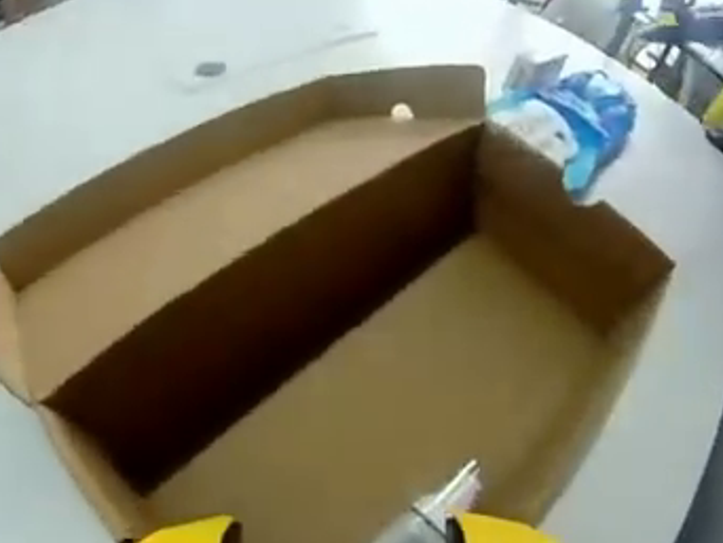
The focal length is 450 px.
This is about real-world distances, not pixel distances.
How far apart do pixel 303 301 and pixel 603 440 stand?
8.17 inches

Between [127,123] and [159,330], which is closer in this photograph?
[159,330]

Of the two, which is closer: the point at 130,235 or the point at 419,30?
the point at 130,235

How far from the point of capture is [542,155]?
0.837ft

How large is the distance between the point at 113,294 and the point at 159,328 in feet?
0.131

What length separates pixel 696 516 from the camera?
231mm

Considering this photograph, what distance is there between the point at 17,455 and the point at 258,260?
0.187 metres

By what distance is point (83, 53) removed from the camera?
1.553 ft

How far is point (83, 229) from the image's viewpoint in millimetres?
256

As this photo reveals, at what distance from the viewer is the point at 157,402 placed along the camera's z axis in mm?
181

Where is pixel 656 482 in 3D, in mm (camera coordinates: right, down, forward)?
(200, 133, 225)

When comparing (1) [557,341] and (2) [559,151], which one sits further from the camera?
(2) [559,151]

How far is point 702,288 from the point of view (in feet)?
1.137

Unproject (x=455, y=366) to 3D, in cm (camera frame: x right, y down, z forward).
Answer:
(5.7, 5.6, 25.8)

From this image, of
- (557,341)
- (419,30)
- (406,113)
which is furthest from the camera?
(419,30)

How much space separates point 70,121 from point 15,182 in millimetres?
95

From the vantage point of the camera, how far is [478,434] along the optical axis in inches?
9.18

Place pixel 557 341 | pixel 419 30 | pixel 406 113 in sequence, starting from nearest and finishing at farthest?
1. pixel 557 341
2. pixel 406 113
3. pixel 419 30

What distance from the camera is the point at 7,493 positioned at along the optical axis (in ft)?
0.555

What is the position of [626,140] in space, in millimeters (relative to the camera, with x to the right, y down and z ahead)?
(336, -175, 480)

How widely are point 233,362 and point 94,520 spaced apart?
0.385 feet

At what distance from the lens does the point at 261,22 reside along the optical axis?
1.793ft

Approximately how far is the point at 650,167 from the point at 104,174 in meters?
0.569
